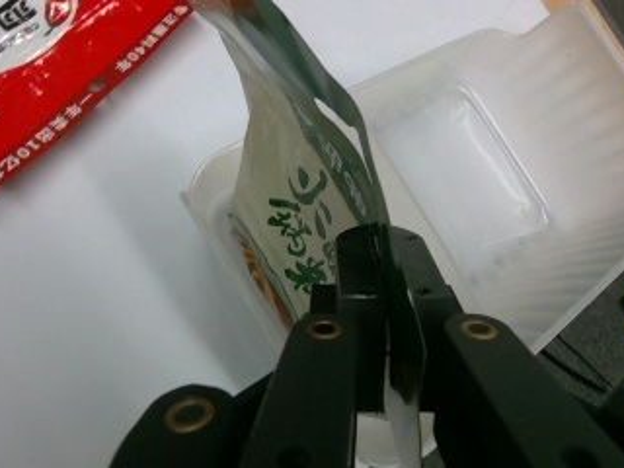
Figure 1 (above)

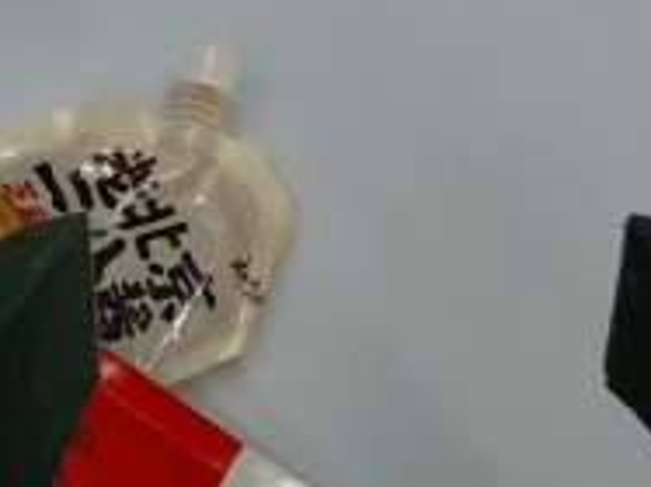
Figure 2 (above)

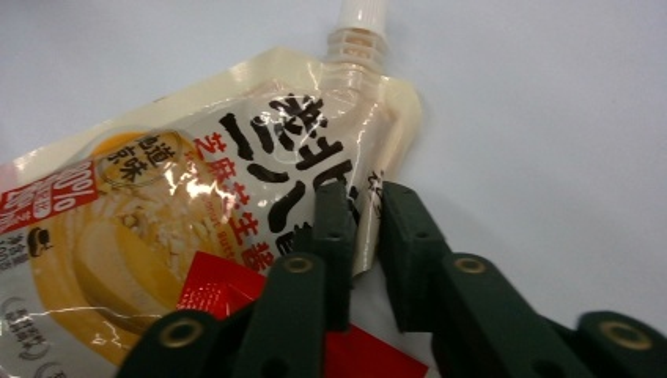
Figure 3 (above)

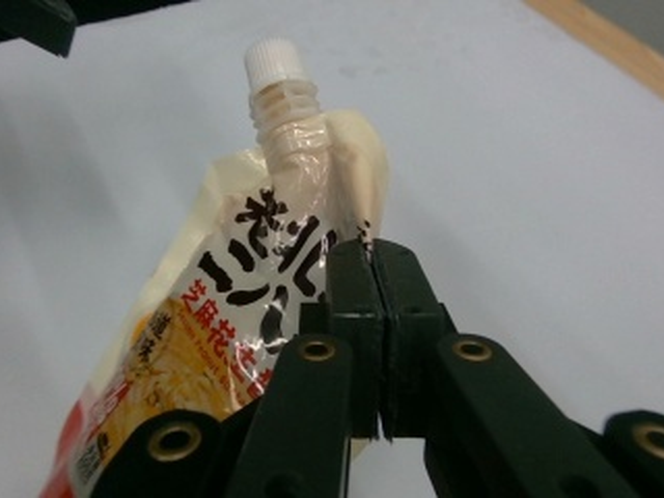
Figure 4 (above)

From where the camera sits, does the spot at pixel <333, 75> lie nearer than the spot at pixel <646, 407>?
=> Nope
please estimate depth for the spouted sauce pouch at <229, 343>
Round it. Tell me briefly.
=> About 4 inches.
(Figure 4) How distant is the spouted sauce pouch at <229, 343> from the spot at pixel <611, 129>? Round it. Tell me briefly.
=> 11 inches
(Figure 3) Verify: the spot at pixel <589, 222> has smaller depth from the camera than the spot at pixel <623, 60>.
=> Yep
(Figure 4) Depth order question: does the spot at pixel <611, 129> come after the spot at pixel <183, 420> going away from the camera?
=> Yep
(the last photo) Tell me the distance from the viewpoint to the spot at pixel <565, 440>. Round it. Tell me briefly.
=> I'd say 2 inches.
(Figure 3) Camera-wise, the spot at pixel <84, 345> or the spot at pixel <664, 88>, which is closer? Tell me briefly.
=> The spot at pixel <84, 345>.
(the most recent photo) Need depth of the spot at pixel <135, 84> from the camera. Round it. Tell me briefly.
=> I'd say 11 inches.
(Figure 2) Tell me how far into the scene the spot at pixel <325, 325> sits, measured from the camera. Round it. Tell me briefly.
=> 9 inches, roughly.
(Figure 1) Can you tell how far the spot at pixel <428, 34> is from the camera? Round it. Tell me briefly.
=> The spot at pixel <428, 34> sits about 12 inches away.
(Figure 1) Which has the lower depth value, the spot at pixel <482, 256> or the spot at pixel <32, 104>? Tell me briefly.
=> The spot at pixel <32, 104> is closer to the camera.
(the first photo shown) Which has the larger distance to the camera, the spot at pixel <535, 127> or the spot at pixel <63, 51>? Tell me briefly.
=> The spot at pixel <535, 127> is more distant.
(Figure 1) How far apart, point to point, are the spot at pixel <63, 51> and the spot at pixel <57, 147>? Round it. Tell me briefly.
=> Somewhere around 2 inches.
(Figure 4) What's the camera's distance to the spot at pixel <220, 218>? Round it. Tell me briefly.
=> Around 5 inches.
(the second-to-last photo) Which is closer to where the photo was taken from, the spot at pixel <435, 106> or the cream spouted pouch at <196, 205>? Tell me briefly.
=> The cream spouted pouch at <196, 205>, it seems.
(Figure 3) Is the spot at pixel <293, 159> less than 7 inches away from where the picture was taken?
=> Yep
